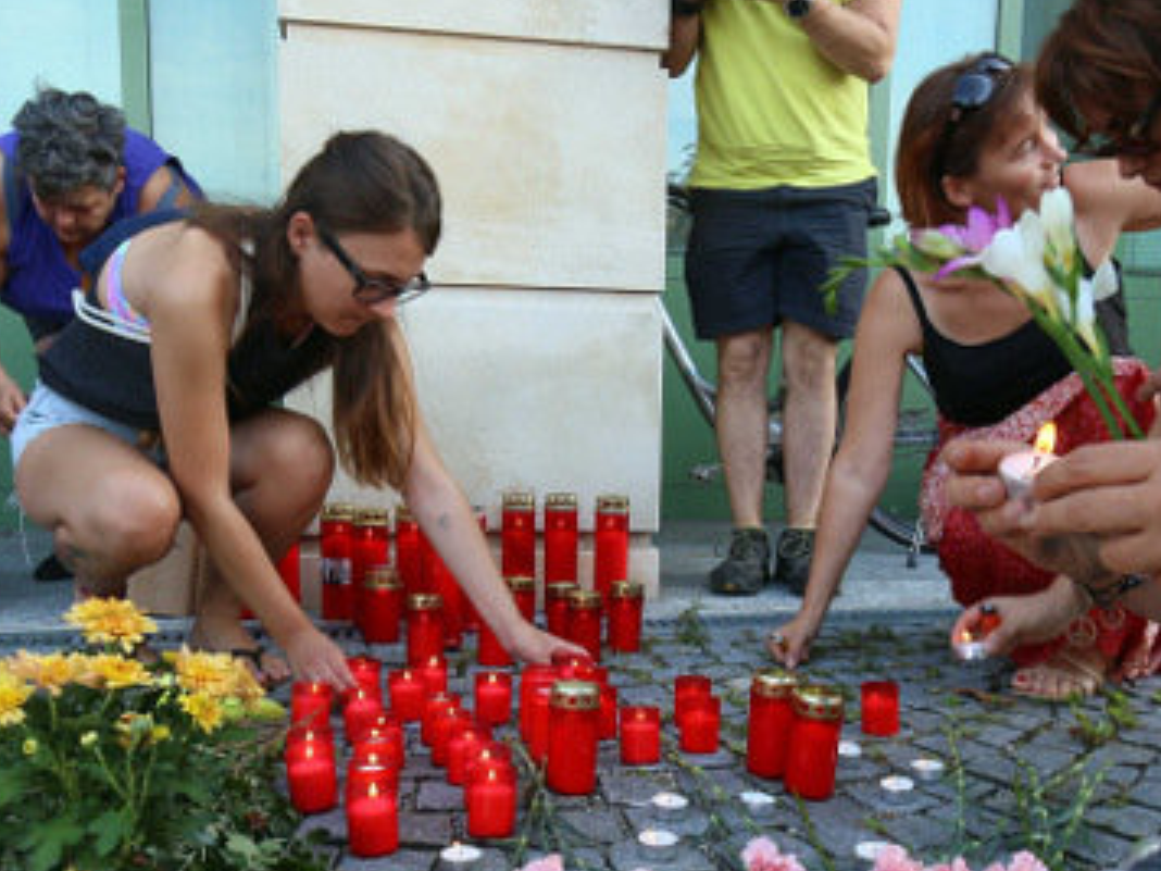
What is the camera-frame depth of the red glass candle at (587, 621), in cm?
339.5
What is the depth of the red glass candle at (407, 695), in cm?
275.0
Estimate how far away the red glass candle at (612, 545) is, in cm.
397.3
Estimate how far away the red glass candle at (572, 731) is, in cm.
236.5
